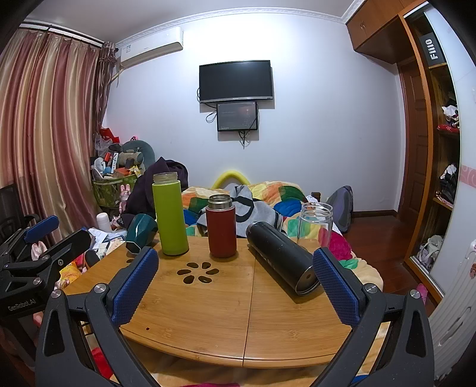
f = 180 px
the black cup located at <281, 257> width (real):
6 cm
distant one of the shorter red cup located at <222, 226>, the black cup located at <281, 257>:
The shorter red cup
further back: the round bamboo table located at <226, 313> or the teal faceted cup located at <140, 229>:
The teal faceted cup
